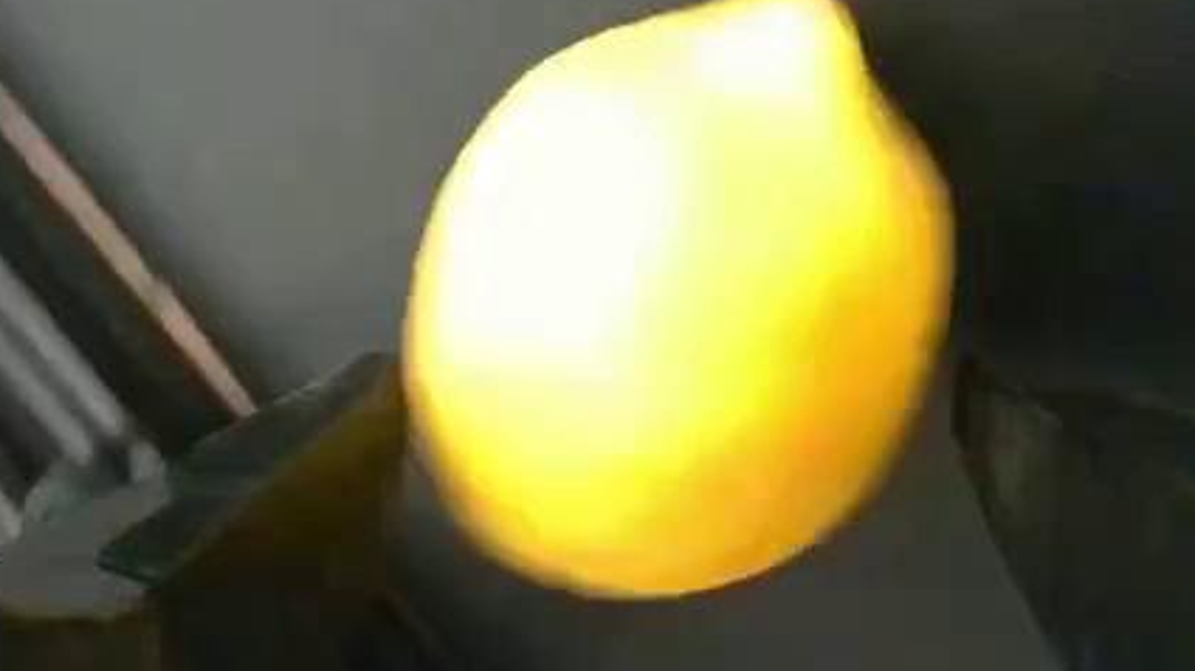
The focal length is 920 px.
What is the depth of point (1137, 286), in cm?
10.9
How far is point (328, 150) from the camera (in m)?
0.15
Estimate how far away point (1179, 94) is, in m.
0.10
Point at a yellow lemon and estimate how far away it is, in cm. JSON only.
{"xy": [680, 297], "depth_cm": 8.1}
